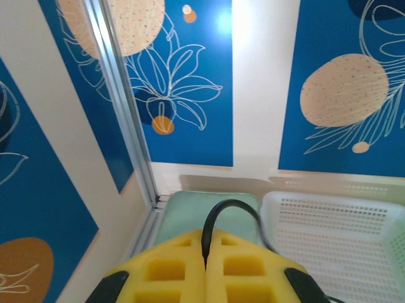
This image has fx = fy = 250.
The image puts the surface at x=1, y=171 at a depth of 13.4 in.
The surface at x=53, y=104 sits 16.7 in from the camera.
The depth of the mint tray at x=183, y=214 is 25.1 in.
